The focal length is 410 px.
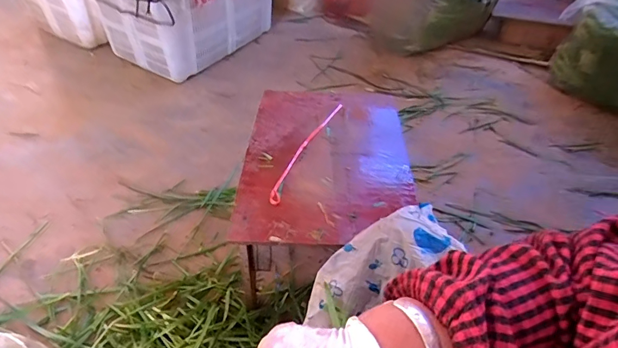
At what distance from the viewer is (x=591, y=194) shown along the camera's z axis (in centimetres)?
125.5

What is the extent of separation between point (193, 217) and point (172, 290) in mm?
232

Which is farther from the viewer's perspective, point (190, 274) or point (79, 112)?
point (79, 112)

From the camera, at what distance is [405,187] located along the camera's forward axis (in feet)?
2.621

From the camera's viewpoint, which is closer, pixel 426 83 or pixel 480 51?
pixel 426 83

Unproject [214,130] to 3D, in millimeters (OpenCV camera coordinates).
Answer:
(-341, -155, 1461)

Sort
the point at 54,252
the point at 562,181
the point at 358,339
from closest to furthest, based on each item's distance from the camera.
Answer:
1. the point at 358,339
2. the point at 54,252
3. the point at 562,181

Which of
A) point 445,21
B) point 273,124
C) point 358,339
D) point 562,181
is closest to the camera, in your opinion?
point 358,339

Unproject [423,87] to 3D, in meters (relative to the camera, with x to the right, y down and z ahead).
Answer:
(0.515, -0.390, 1.828)

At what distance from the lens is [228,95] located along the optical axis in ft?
5.413

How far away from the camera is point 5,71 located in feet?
5.563

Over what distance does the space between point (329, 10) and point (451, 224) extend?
1.786 meters

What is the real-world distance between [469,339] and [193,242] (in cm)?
89.5

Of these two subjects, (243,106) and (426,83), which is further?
(426,83)

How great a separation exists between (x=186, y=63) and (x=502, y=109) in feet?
4.284

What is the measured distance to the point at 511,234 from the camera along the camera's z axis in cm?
115.1

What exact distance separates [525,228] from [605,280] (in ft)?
3.280

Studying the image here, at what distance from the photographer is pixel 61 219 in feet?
3.670

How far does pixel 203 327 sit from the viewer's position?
0.852m

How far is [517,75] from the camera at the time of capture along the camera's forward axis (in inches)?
76.38

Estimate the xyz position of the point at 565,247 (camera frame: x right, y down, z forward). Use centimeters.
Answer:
(19.9, 5.7, 31.6)

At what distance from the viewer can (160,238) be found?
3.488ft

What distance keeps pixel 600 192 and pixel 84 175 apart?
5.249 ft
